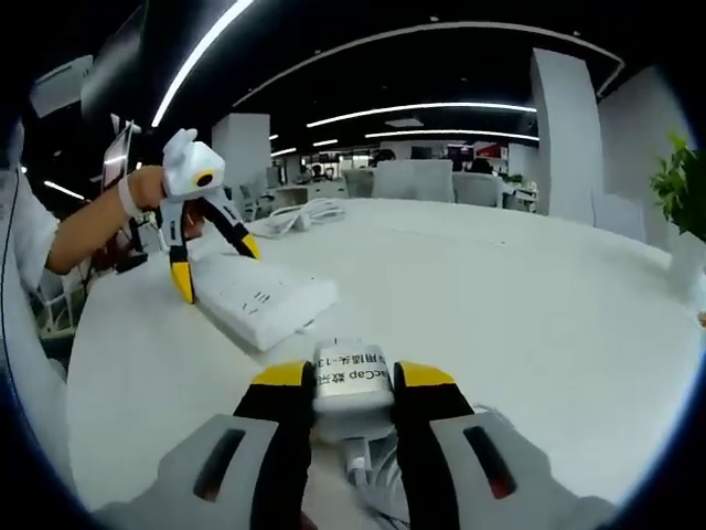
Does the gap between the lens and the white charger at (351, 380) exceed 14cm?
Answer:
No
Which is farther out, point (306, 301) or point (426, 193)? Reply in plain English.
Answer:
I'd go with point (426, 193).
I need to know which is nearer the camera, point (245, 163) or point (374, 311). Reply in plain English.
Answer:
It's point (374, 311).
